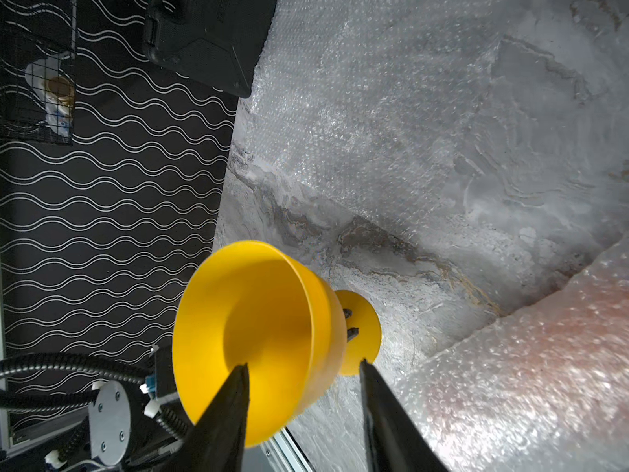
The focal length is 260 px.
I'm trying to aim at the bubble wrap @ (565, 389) — tell me the sideways and up/down shift. Use mm. right: 182 mm; down: 89 mm
Still short of the bubble wrap @ (565, 389) after the jaws advance 47 mm straight ahead? Reply YES or NO. YES
